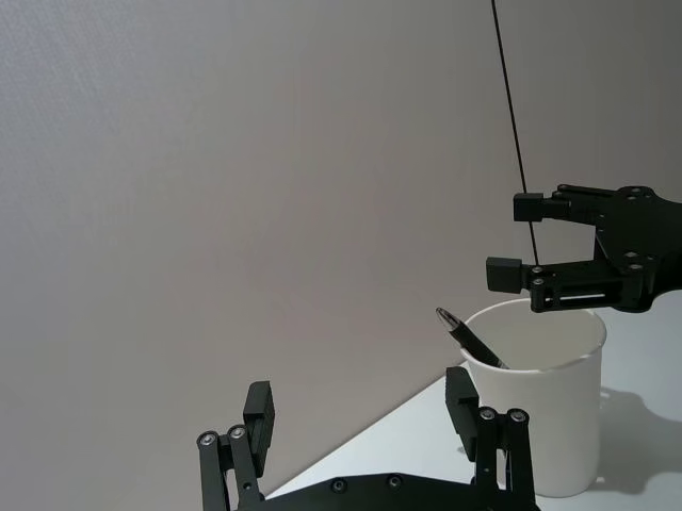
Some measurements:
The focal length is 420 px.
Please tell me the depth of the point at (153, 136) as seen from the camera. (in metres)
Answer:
The distance from the camera to the point at (153, 136) is 0.277 m.
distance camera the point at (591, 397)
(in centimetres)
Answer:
Seen from the camera, the point at (591, 397) lies at a depth of 24.5 cm.
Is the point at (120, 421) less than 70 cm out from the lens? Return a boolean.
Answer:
true
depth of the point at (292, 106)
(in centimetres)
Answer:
The camera sees the point at (292, 106) at a depth of 32.1 cm.
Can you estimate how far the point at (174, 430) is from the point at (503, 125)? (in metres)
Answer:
From the point at (503, 125) to the point at (174, 430) it is 0.411 m.
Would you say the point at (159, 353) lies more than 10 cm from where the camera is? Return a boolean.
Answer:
true
